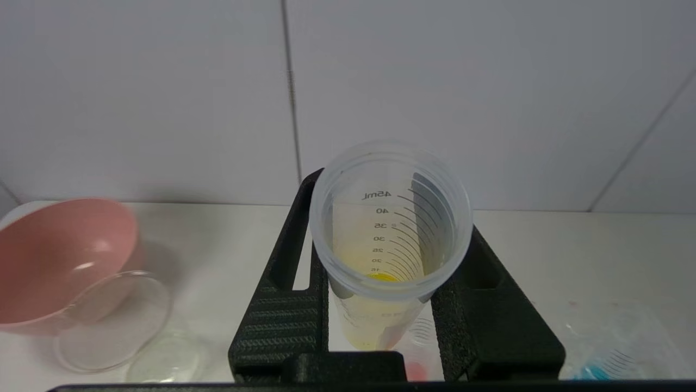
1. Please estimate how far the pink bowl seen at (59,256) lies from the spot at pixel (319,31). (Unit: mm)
Roughly 376 mm
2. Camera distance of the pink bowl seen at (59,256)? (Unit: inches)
Roughly 15.4 in
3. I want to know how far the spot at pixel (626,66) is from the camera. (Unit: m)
Roughly 0.338 m
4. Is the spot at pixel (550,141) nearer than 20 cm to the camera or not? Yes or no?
No
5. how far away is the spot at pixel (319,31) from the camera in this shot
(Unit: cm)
Roughly 32.0 cm
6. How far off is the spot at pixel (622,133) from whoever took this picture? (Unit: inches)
Roughly 15.5 in
